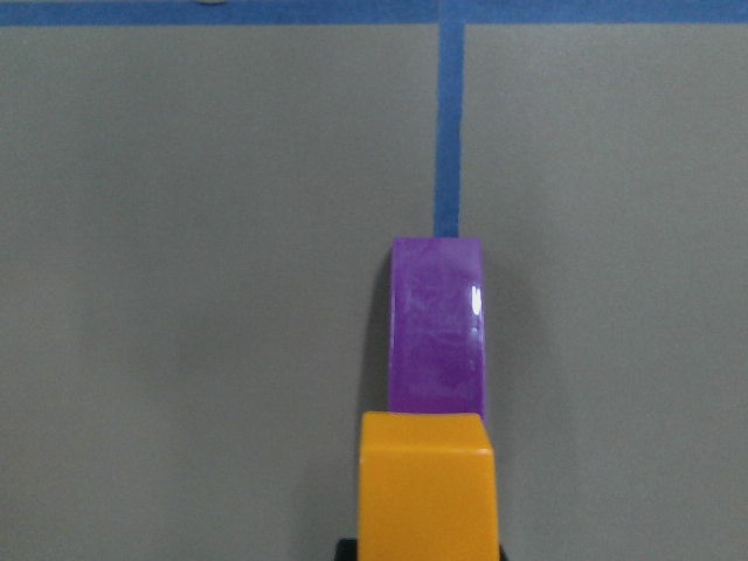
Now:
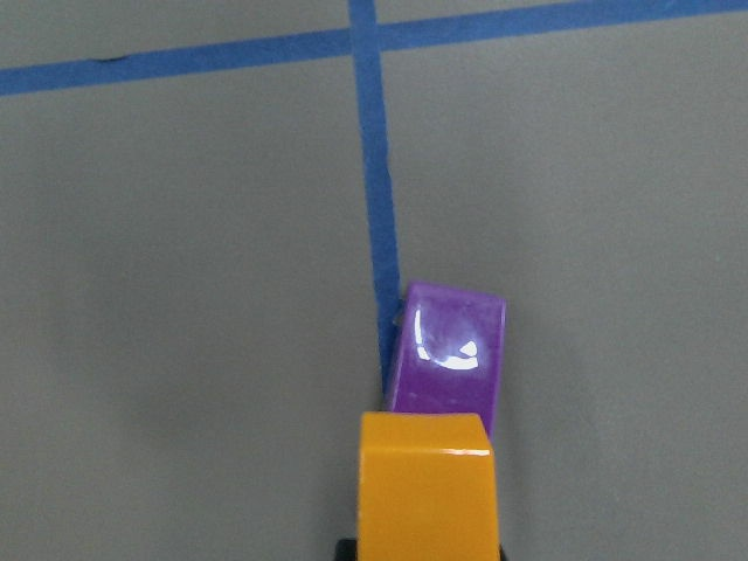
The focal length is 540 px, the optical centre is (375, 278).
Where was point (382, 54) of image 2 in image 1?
[467, 26]
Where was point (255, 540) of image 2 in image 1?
[292, 467]
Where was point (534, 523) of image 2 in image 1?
[558, 481]
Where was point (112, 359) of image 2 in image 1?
[179, 282]
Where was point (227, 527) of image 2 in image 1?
[267, 452]
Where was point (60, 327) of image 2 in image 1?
[133, 247]
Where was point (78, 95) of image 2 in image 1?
[177, 33]
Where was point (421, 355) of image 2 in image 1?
[475, 306]
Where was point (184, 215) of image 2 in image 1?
[262, 156]
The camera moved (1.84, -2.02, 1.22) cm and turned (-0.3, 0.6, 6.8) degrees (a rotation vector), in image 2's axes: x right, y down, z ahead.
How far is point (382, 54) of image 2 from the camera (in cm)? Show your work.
Same point in image 1: (467, 26)
Lens distortion: small
Without the rotation = (467, 26) rotated by (0.3, -0.6, -6.8) degrees = (431, 14)
Parallax in x = 431 - 382 = 49 px
Pixels from centre = 431 - 375 = 56 px
Depth = (focal length * move right - pixels from centre * move ahead) / parallax = (540 * 1.84 - 56 * 1.22) / 49 = (993.6 - 68.32) / 49 = 925.28 / 49 = 18.9 cm
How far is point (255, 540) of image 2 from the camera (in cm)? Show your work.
Same point in image 1: (292, 467)
Lens distortion: small
Without the rotation = (292, 467) rotated by (0.3, -0.6, -6.8) degrees = (309, 473)
Parallax in y = 473 - 540 = -67 px
Pixels from centre = 473 - 278 = 195 px
Depth = (focal length * move down - pixels from centre * move ahead) / parallax = (540 * (-2.02) - 195 * 1.22) / (-67) = (-1090.8 - 237.9) / (-67) = -1328.7 / (-67) = 19.8 cm
